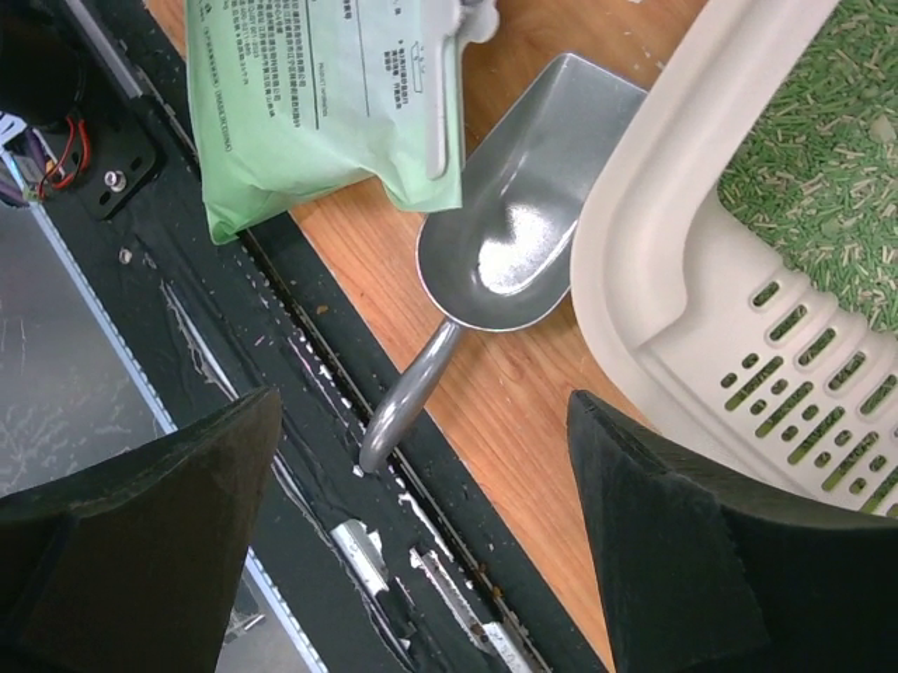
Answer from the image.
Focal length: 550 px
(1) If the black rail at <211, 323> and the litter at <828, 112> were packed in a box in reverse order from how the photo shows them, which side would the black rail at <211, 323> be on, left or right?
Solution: right
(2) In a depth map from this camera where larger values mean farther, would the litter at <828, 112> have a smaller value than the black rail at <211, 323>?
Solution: yes
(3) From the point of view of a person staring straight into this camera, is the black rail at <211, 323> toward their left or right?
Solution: right
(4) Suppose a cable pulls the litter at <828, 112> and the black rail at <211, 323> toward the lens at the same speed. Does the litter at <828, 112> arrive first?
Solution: yes
